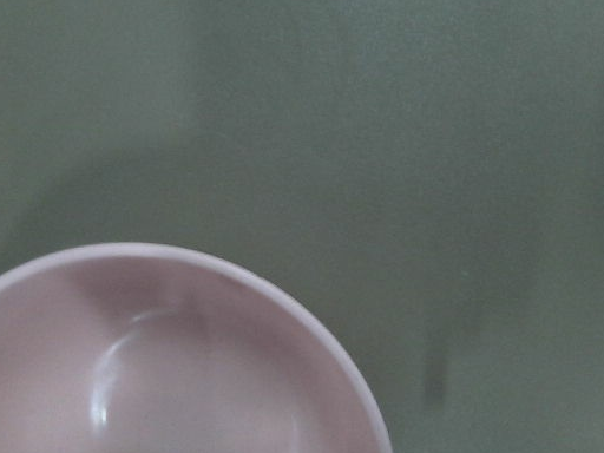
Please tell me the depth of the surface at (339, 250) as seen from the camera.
0.188 meters

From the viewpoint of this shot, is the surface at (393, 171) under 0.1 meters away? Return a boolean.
false

